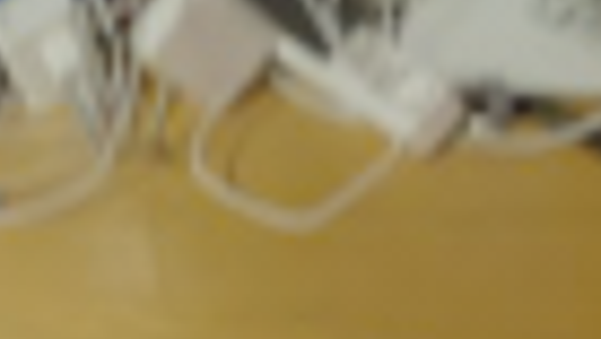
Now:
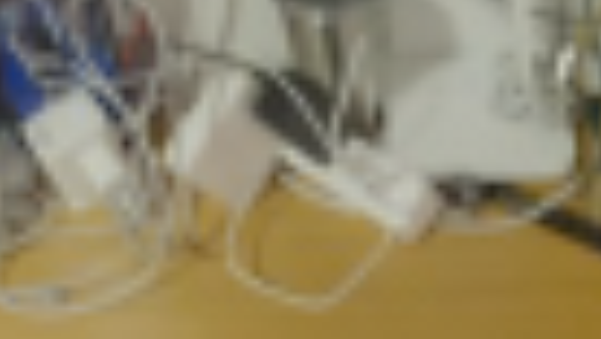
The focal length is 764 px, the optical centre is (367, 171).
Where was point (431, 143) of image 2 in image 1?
[455, 44]
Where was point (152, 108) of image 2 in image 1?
[134, 0]
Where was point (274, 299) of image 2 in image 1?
[246, 215]
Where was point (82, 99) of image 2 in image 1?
out of view
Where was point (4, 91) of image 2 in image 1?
out of view
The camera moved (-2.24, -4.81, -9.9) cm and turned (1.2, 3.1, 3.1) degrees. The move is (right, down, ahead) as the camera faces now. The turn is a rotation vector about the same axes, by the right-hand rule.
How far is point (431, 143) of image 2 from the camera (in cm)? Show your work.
Same point in image 1: (455, 44)
Lens distortion: small
With the camera's turn undone = (455, 44) rotated by (-1.2, -3.1, -3.1) degrees = (407, 57)
Parallax in y = 57 - 143 = -86 px
Pixels from centre = 57 - 171 = -114 px
Depth = (focal length × move down - pixels from centre × move ahead) / parallax = (764 × (-4.81) - (-114) × (-9.9)) / (-86) = (-3674.84 - 1128.6) / (-86) = -4803.44 / (-86) = 55.9 cm
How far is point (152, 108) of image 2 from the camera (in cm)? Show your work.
Same point in image 1: (134, 0)
Lens distortion: too large to triangulate
Depth by eye ≈ 60.0 cm
